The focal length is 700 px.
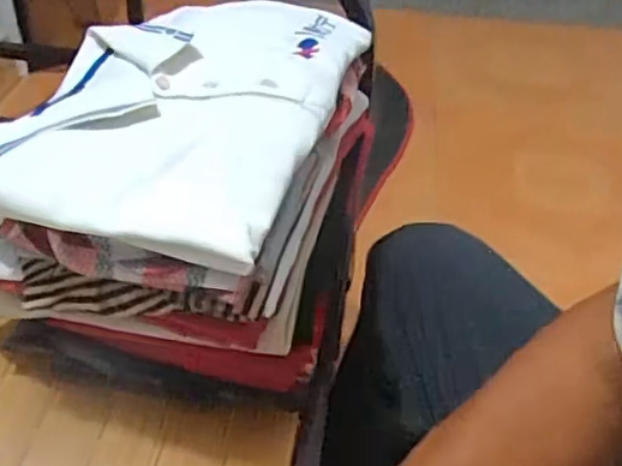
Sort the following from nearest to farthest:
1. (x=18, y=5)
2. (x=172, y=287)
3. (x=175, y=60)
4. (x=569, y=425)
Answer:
(x=569, y=425)
(x=172, y=287)
(x=175, y=60)
(x=18, y=5)

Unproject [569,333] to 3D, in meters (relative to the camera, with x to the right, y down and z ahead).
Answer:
(0.141, 0.054, 0.393)

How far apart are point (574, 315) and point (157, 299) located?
0.829 ft

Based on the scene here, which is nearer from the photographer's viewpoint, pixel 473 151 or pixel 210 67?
pixel 210 67

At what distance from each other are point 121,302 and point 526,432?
0.861 ft

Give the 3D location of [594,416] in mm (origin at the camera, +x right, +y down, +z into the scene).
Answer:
(148, 95, 378)

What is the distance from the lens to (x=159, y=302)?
0.455 m

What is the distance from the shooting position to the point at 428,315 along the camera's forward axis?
60.4 centimetres

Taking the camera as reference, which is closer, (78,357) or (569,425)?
(569,425)

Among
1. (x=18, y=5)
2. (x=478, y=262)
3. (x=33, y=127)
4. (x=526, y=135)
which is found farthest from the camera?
(x=526, y=135)

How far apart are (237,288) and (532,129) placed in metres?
1.329

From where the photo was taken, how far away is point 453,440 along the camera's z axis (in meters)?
0.396

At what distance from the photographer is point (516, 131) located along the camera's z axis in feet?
5.209

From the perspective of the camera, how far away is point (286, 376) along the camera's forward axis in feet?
1.707

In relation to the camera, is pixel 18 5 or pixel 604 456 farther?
pixel 18 5

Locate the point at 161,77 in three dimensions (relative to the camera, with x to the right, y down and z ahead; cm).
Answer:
(-11.4, -11.9, 52.1)

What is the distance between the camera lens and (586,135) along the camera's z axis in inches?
64.62

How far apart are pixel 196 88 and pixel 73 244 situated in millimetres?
149

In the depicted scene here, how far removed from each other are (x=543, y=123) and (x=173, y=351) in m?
1.334

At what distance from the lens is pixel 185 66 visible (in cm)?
53.3

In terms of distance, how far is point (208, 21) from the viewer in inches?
23.49

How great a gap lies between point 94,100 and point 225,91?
10.3 cm

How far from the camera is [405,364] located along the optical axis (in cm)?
59.2
